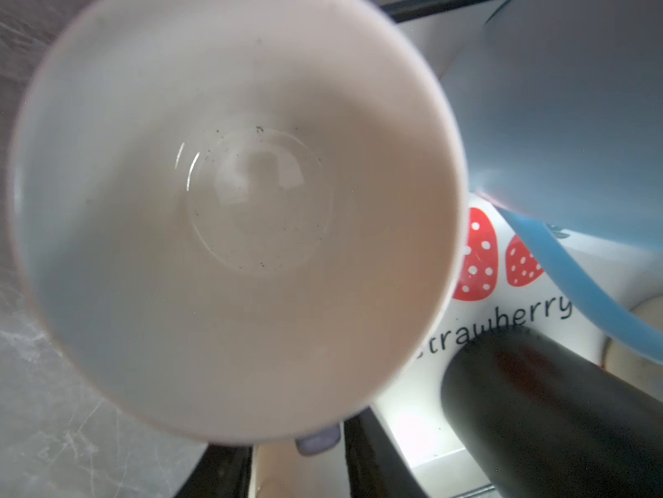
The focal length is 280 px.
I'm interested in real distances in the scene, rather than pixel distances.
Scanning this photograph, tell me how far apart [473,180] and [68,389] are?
22.3 centimetres

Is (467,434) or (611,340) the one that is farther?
(611,340)

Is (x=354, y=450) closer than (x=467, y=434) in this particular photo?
Yes

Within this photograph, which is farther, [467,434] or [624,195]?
[467,434]

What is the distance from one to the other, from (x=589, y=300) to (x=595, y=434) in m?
0.05

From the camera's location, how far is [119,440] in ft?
0.50

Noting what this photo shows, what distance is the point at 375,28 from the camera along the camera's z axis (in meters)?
0.05

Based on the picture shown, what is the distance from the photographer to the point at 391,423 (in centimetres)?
18.5

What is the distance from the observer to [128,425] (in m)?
0.15

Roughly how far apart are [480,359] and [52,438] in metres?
0.25

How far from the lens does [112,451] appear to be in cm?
15.2

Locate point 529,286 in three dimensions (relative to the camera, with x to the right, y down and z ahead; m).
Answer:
(0.118, 0.021, 0.184)

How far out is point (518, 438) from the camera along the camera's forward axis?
13.9cm

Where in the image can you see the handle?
[316, 442]

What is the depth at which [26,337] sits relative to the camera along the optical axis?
126 millimetres

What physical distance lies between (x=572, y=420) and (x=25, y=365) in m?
0.26

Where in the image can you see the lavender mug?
(234, 216)

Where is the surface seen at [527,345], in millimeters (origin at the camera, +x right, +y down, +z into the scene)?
(108, 50, 171)

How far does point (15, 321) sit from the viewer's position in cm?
12.3
